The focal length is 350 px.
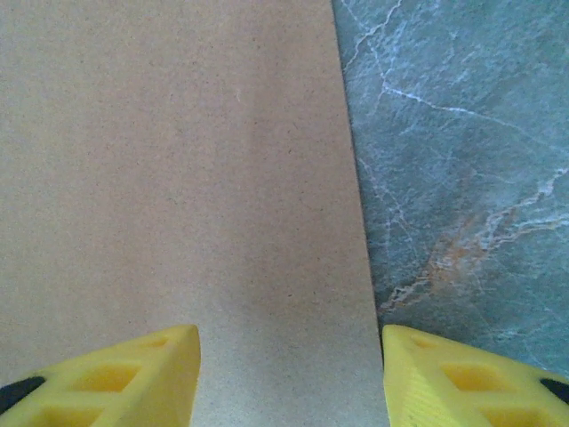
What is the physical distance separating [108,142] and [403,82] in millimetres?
89

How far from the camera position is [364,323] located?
3.58 inches

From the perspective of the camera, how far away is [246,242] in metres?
0.098

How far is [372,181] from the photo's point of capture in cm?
8.6

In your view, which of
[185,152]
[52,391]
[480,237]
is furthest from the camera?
[185,152]

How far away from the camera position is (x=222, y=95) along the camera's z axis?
0.093 m

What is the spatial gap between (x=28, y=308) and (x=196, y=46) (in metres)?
0.124

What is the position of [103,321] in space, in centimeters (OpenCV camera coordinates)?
(-6.7, 4.0, 12.5)

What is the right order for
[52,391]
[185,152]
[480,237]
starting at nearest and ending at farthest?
[52,391] → [480,237] → [185,152]

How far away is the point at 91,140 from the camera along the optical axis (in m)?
0.111

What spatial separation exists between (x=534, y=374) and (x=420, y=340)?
0.022 meters

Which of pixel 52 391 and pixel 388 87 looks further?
pixel 388 87

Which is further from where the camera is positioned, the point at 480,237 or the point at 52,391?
the point at 480,237

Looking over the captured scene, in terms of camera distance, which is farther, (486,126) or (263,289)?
(263,289)

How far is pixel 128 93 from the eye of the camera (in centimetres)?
10.3

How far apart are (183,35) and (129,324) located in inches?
3.76

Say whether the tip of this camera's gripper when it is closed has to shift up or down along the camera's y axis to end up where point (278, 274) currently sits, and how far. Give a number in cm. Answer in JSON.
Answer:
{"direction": "up", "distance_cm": 1.7}

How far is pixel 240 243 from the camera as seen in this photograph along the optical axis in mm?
99

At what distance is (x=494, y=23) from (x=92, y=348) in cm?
15.9

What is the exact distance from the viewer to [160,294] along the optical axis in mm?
113

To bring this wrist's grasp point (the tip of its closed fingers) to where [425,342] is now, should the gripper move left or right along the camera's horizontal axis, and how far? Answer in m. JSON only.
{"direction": "right", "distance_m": 0.031}

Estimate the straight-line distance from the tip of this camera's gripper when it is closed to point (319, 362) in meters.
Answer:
0.012

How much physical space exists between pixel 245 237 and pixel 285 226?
0.013 m

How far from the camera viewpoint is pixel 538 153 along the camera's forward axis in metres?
0.073

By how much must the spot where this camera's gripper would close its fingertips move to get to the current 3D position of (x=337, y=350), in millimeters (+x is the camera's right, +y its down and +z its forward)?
(13, 3, 2)

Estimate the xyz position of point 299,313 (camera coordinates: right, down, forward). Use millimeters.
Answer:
(3, 29, 97)

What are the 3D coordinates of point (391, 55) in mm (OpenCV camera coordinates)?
(24, -35, 79)
